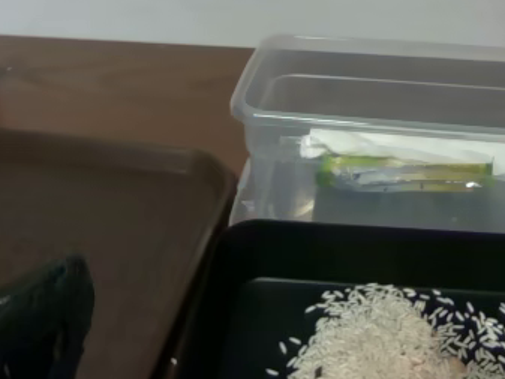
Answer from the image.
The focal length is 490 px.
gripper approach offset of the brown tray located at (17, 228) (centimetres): 19
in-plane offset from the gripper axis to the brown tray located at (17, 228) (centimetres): 21 left / 13 down
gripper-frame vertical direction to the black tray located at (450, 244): down
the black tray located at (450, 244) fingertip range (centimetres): 22
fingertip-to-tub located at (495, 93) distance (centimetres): 33
